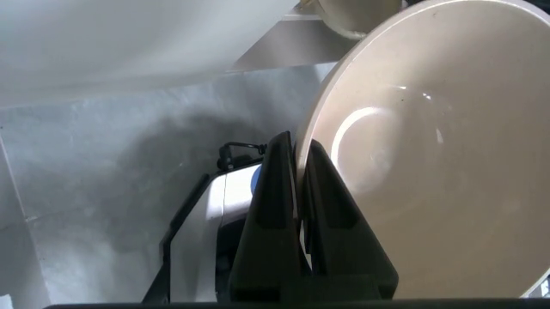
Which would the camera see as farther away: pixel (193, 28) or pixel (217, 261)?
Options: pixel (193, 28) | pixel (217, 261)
pixel (217, 261)
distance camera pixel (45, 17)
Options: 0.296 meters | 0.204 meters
0.204 meters
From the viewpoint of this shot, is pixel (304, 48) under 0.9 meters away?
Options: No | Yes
Yes
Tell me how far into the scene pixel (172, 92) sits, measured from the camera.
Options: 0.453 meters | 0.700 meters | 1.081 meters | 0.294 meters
0.700 meters
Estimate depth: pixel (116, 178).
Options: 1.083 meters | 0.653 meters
0.653 meters
